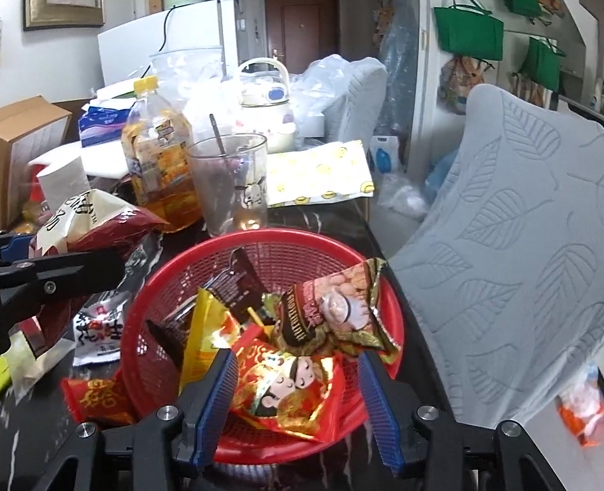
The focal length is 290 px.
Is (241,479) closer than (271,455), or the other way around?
(271,455)

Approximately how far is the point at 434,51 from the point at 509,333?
5.792ft

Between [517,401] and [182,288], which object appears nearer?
[182,288]

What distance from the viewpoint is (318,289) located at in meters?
0.160

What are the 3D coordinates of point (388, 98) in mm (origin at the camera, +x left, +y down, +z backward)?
(-615, -1062, -1853)

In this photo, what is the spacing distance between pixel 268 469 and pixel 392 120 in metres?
2.160

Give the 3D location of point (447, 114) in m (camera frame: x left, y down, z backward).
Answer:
(-0.937, -0.877, -1.604)

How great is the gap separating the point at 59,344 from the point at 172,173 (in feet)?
0.723

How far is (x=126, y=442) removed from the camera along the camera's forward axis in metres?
0.059

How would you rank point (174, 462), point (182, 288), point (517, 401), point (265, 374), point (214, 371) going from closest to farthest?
point (174, 462) < point (214, 371) < point (265, 374) < point (182, 288) < point (517, 401)

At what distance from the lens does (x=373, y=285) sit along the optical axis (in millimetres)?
164

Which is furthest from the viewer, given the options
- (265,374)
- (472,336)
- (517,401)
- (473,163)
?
(473,163)

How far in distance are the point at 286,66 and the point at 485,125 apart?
3.536 m

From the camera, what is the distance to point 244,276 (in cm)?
22.0

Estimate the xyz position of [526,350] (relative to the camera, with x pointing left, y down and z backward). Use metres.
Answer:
(-0.301, 0.128, -0.287)

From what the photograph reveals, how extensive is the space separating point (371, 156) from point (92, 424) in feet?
6.832

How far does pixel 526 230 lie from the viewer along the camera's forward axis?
32.9 centimetres

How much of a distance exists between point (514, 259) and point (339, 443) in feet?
1.167

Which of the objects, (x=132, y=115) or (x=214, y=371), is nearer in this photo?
(x=214, y=371)

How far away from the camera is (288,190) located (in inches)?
14.71

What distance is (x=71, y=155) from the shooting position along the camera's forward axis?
0.406m

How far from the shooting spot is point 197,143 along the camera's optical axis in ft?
0.988

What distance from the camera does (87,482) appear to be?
3.7cm
